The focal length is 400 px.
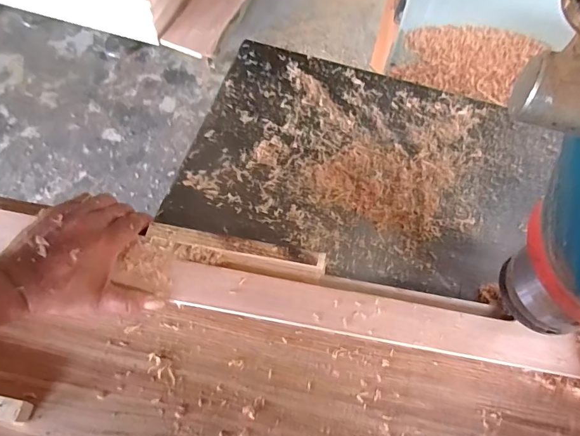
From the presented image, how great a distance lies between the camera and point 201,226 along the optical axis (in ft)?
1.559

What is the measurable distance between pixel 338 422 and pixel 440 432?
9.5 cm

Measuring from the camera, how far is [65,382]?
372mm

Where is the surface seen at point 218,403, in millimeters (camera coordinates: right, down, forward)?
(-67, 176, 366)

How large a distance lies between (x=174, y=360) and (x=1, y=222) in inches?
9.59

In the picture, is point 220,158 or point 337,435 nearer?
point 337,435

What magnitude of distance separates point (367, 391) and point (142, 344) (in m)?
0.226

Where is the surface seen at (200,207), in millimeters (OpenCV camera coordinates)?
(-105, -10, 479)

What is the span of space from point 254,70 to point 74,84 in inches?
58.26

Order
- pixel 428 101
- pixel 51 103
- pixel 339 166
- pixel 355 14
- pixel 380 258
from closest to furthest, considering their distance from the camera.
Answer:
pixel 380 258 < pixel 339 166 < pixel 428 101 < pixel 51 103 < pixel 355 14

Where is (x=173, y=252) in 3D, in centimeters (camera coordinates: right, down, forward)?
(-11.9, 3.7, 41.1)

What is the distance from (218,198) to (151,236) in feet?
0.316

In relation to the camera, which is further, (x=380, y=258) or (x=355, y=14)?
(x=355, y=14)

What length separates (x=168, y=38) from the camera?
1642 mm

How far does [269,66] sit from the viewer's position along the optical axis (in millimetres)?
579

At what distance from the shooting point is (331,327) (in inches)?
14.95

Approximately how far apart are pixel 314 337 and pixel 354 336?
4.2 cm

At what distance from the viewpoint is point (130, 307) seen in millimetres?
379

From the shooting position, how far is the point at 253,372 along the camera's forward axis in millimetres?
380

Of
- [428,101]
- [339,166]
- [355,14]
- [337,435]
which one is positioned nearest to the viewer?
[337,435]

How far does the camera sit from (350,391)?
0.372 meters

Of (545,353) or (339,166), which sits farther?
(339,166)

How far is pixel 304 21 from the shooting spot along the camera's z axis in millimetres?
1904
